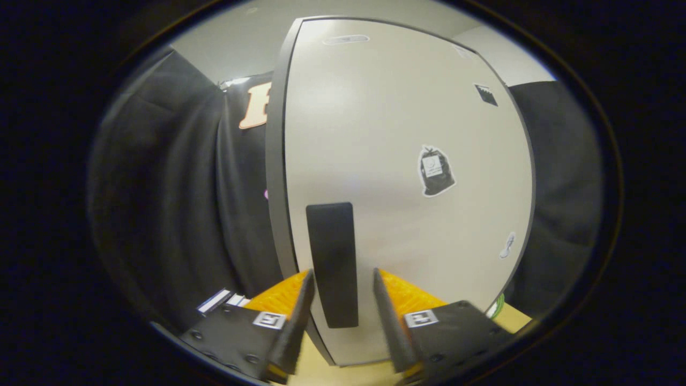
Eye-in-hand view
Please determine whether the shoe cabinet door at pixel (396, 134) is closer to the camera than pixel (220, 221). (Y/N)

Y

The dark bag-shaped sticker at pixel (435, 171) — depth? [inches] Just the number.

5.3

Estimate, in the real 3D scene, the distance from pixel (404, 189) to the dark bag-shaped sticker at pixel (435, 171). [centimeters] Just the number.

3.6

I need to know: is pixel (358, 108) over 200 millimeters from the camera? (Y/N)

N

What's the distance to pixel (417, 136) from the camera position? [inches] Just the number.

5.1

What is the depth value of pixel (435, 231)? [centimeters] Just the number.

14.0

